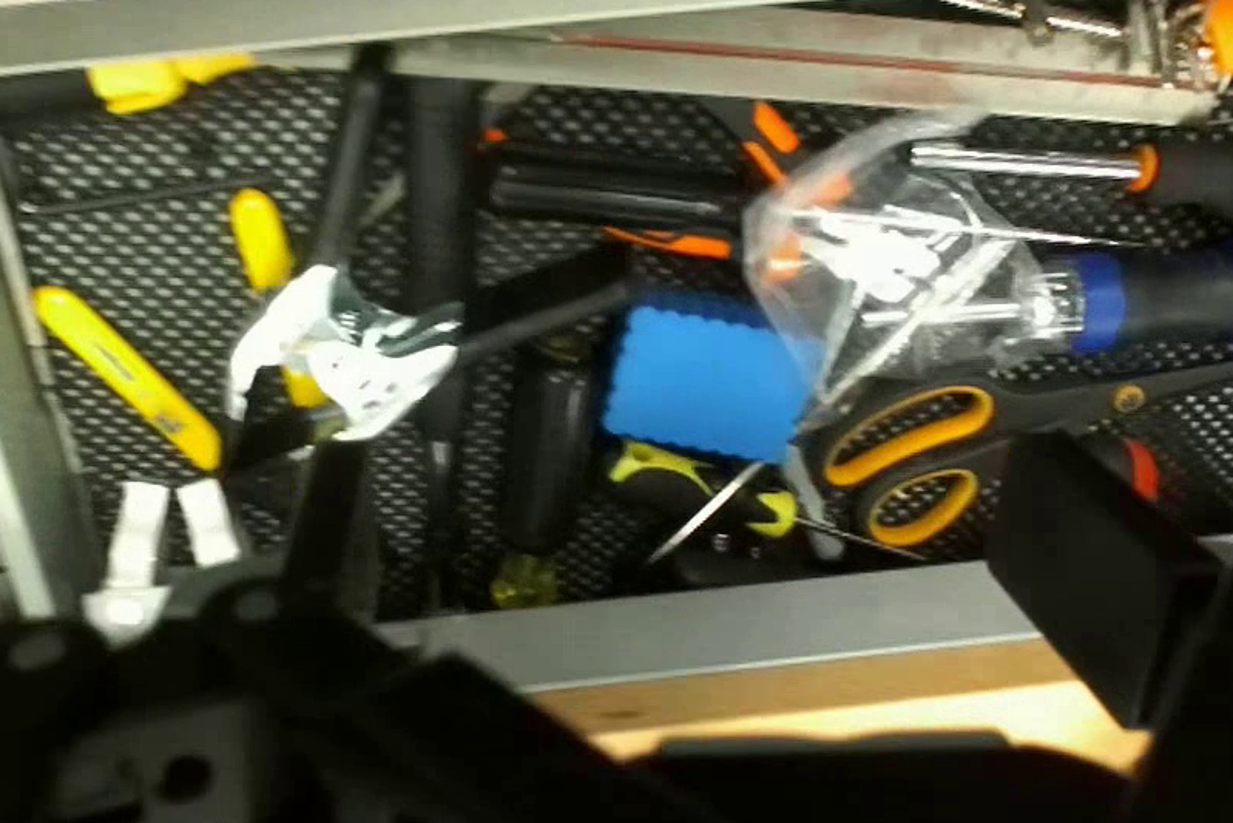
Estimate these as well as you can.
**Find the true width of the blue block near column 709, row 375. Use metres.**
0.072 metres

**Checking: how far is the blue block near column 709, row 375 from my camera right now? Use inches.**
15.3 inches

